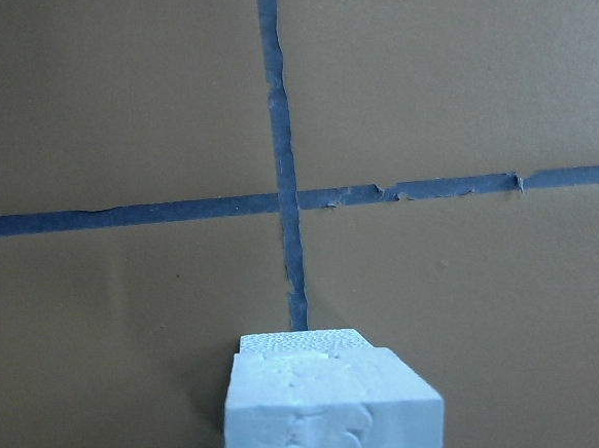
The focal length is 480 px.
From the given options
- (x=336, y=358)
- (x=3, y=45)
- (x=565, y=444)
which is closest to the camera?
(x=336, y=358)

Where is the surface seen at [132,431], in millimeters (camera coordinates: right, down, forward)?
(-84, 104, 239)

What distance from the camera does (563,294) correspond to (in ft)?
0.868

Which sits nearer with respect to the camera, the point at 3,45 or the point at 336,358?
the point at 336,358

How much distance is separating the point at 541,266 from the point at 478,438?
10.0cm

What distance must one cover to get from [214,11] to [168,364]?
18.1 cm

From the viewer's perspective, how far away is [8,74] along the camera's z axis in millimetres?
234

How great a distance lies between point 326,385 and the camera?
14.5 cm

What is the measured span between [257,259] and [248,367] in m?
0.088

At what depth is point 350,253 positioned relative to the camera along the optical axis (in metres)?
0.252

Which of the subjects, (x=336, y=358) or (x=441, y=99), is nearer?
(x=336, y=358)

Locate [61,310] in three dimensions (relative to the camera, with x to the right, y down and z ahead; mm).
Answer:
(-117, 43, 236)

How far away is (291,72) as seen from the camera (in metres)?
0.249

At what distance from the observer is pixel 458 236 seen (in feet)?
0.847

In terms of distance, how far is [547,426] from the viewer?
0.862 feet

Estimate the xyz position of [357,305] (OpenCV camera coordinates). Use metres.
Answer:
(0.031, 0.043, 0.252)

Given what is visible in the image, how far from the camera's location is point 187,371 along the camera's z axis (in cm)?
24.2

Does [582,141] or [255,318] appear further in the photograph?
[582,141]

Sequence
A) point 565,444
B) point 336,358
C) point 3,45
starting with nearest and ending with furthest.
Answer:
point 336,358 → point 3,45 → point 565,444

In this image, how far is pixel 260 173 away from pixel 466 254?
4.68 inches

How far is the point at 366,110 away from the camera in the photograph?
25.3 cm

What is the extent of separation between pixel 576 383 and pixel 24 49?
34.0 cm

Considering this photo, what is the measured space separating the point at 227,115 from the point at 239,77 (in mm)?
20
